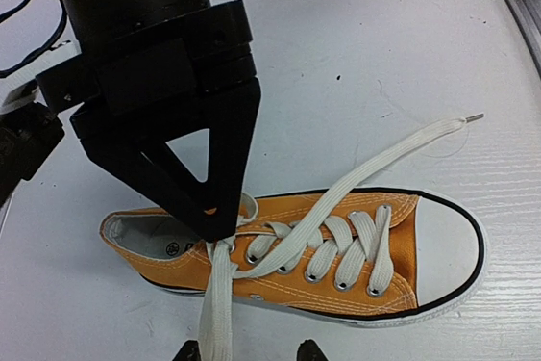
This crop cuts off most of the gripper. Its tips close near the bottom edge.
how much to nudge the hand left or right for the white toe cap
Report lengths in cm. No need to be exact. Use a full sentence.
The horizontal offset in the image from the tool tip to the white toe cap is 10 centimeters right.
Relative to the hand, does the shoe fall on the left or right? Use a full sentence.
To grasp the shoe, the jaws have to slide right.
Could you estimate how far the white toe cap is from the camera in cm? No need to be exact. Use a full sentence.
From the lens, the white toe cap is about 15 centimeters away.
